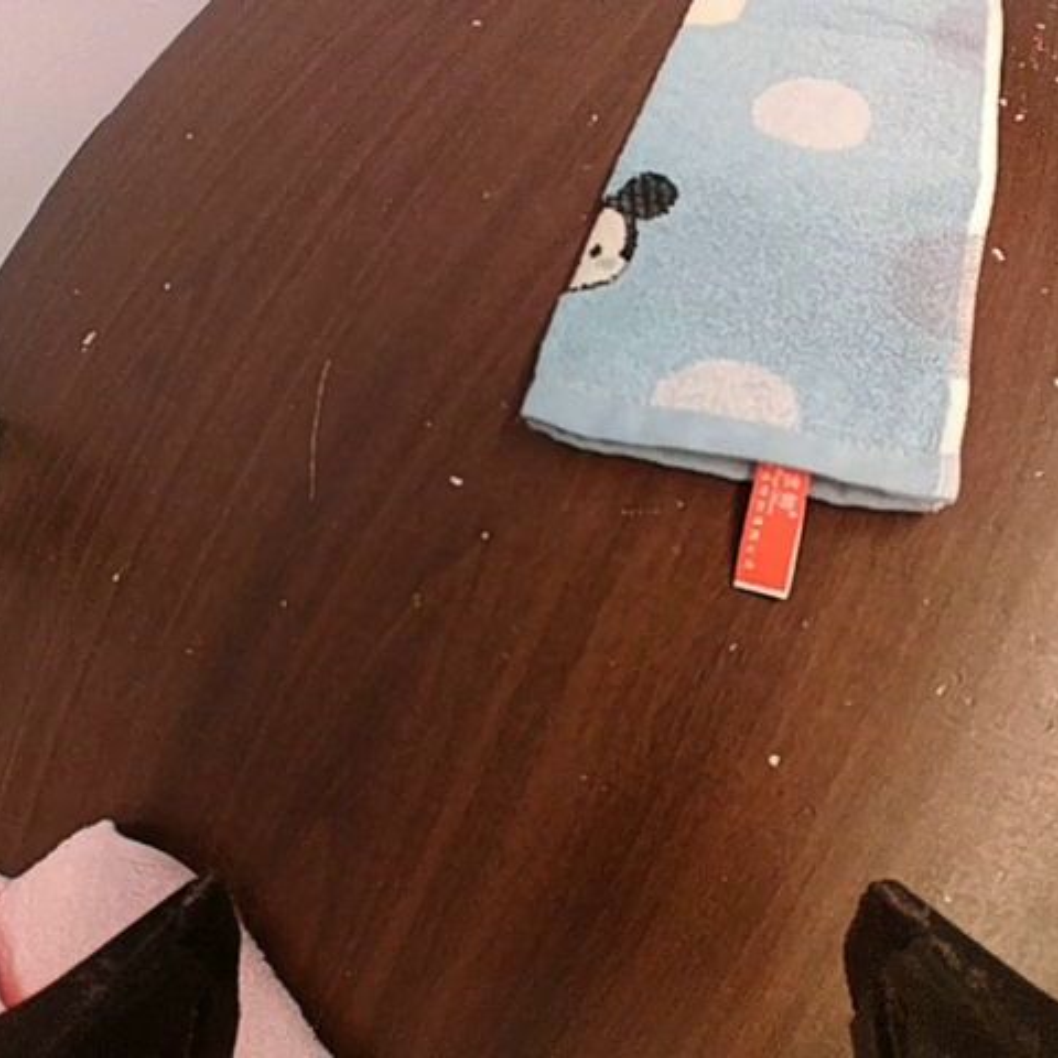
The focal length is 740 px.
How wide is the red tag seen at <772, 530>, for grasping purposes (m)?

The breadth of the red tag seen at <772, 530> is about 0.015 m.

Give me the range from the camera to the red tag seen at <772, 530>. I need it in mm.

The depth of the red tag seen at <772, 530> is 190 mm.

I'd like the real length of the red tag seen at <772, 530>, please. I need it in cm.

The true length of the red tag seen at <772, 530>, not its pixel size, is 3.3 cm.

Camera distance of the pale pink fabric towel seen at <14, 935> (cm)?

The distance between the lens and the pale pink fabric towel seen at <14, 935> is 21.1 cm.

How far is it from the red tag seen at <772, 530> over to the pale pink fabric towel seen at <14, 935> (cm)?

In the real scene, the red tag seen at <772, 530> and the pale pink fabric towel seen at <14, 935> are separated by 30.6 cm, point to point.

